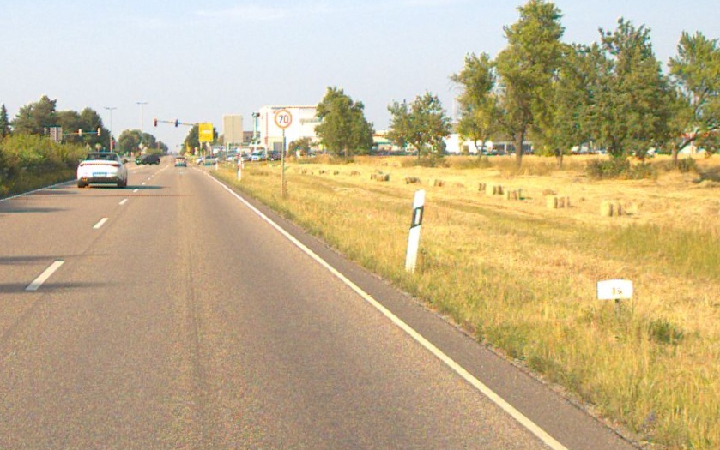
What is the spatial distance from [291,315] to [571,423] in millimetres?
5138

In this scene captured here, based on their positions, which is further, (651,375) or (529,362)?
(529,362)

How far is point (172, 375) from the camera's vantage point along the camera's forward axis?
9.34 m

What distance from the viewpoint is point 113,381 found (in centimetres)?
897

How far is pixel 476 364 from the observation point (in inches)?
405

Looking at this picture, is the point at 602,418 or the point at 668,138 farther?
the point at 668,138

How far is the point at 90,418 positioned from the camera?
782 cm

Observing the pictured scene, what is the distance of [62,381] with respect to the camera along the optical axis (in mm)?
9041

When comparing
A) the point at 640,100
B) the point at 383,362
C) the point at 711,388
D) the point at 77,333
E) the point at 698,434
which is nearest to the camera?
the point at 698,434

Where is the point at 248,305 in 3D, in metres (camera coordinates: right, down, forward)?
(-1.11, 0.76, 13.74)

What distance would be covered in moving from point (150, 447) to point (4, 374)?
2.48m

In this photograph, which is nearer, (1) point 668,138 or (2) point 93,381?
(2) point 93,381

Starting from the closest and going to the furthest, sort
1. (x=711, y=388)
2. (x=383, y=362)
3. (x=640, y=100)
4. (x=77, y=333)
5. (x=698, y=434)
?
(x=698, y=434), (x=711, y=388), (x=383, y=362), (x=77, y=333), (x=640, y=100)

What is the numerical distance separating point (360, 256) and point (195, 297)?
19.9 feet

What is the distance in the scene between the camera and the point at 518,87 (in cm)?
7904

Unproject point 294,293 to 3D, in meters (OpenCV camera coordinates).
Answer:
(-0.70, 0.70, 14.88)

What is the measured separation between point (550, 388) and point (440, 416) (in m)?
1.37

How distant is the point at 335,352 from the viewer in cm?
1073

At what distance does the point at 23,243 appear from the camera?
71.0 ft

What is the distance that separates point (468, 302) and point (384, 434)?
22.6 feet

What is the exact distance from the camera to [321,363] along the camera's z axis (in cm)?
1019

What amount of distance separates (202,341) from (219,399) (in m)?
2.52

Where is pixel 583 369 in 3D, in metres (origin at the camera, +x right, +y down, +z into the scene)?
(1.58, 0.97, 10.22)
